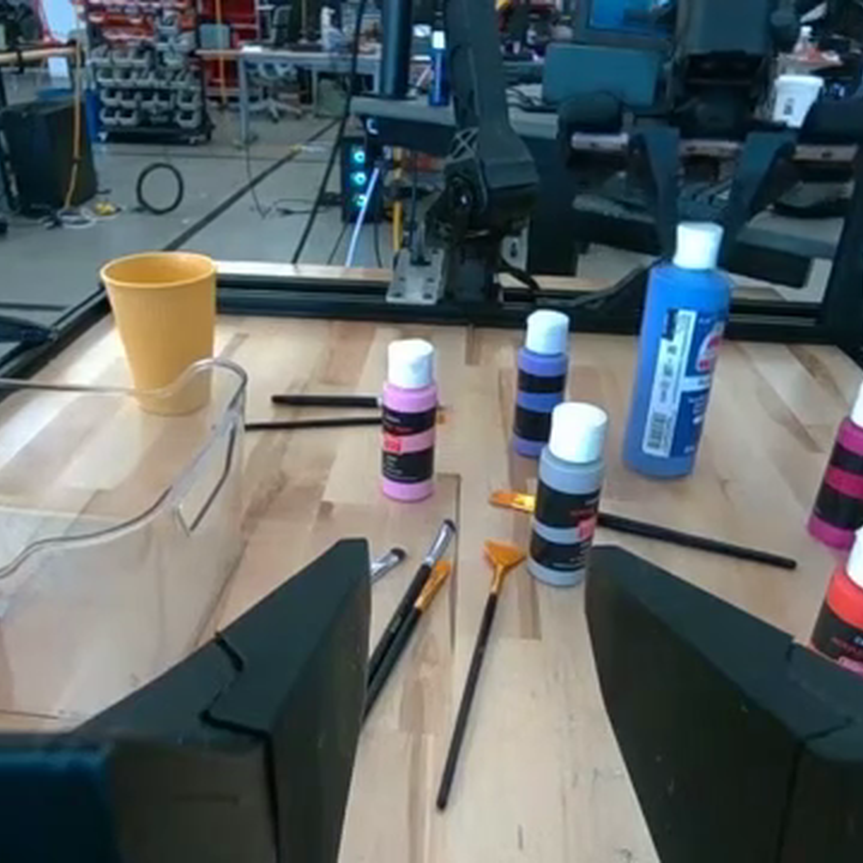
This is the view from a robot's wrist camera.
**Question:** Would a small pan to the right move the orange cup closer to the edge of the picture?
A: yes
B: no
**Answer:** A

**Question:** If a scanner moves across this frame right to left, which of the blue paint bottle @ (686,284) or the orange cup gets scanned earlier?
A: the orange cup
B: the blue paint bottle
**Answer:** B

